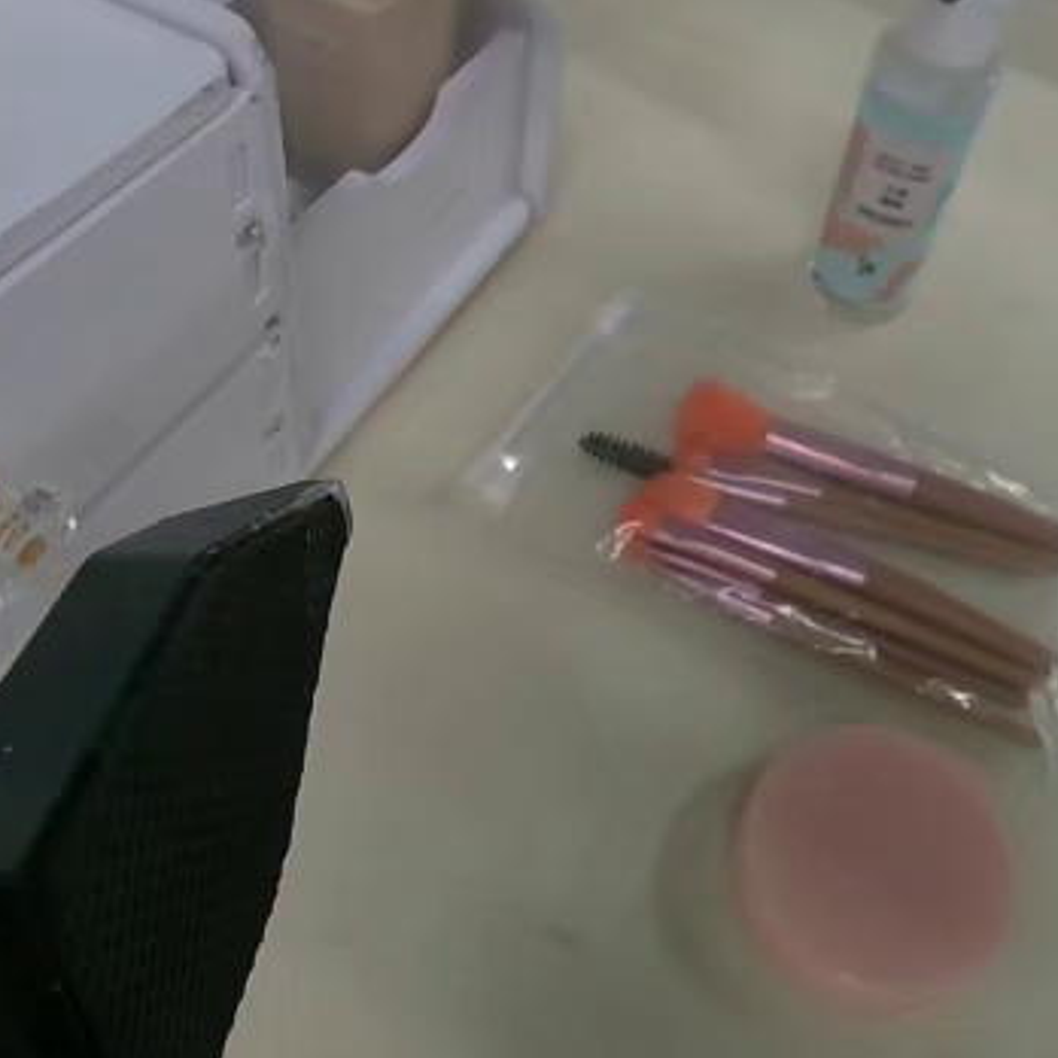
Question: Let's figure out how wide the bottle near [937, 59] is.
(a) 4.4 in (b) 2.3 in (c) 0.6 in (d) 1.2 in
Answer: (d) 1.2 in

